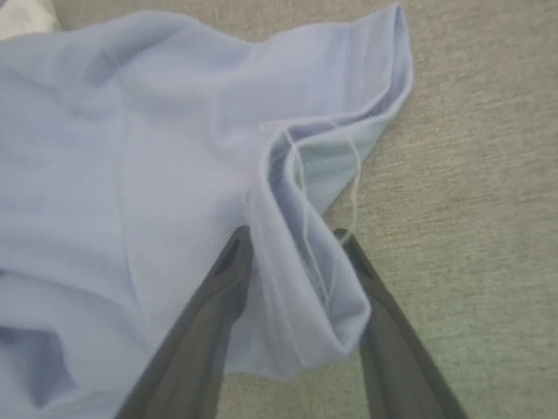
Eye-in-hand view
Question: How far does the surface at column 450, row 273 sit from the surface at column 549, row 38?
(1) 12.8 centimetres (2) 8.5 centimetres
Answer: (2) 8.5 centimetres

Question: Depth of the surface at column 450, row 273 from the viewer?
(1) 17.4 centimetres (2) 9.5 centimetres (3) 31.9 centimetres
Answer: (2) 9.5 centimetres

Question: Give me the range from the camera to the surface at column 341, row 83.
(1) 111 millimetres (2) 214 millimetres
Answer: (1) 111 millimetres

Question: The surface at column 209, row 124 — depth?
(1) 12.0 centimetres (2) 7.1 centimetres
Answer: (1) 12.0 centimetres

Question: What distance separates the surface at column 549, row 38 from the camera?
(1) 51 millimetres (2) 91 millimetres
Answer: (2) 91 millimetres

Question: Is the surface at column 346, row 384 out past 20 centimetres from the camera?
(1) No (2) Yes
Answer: (1) No

